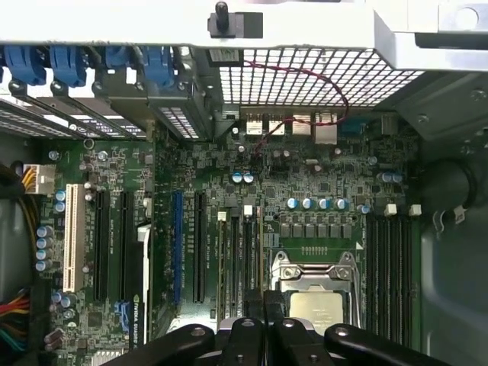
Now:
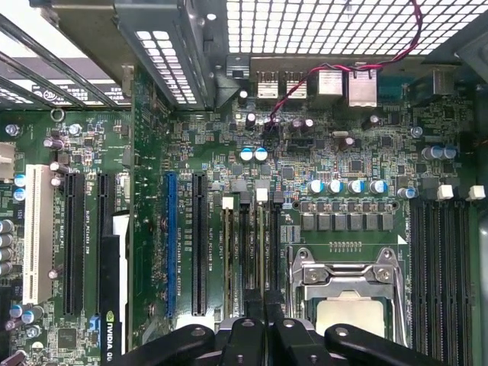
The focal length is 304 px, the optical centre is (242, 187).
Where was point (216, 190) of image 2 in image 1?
[213, 204]
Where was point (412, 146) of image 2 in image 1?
[369, 171]
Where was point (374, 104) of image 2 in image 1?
[335, 142]
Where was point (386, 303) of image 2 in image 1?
[345, 295]
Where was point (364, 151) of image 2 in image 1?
[330, 175]
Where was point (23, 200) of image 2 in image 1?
[63, 211]
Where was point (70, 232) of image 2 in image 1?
[99, 237]
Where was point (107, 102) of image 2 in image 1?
[128, 135]
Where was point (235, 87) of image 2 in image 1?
[229, 122]
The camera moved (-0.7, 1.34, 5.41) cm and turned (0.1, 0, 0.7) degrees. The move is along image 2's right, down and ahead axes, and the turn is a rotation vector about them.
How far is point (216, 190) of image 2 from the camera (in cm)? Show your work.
In image 1: (213, 204)
Lens distortion: small
Without the rotation = (213, 204) rotated by (-0.1, 0, -0.7) degrees = (213, 205)
Parallax in y = 205 - 190 = 15 px
Pixels from centre = 205 - 187 = 18 px
Depth = (focal length * move down - pixels from centre * move ahead) / parallax = (304 * 1.34 - 18 * 5.41) / 15 = (407.36 - 97.38) / 15 = 309.98 / 15 = 20.7 cm
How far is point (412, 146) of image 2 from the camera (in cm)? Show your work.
In image 1: (369, 171)
Lens distortion: small
Without the rotation = (369, 171) rotated by (-0.1, 0, -0.7) degrees = (369, 170)
Parallax in x = 369 - 412 = -43 px
Pixels from centre = 369 - 242 = 127 px
Depth = (focal length * move right - pixels from centre * move ahead) / parallax = (304 * (-0.7) - 127 * 5.41) / (-43) = (-212.8 - 687.07) / (-43) = -899.87 / (-43) = 20.9 cm
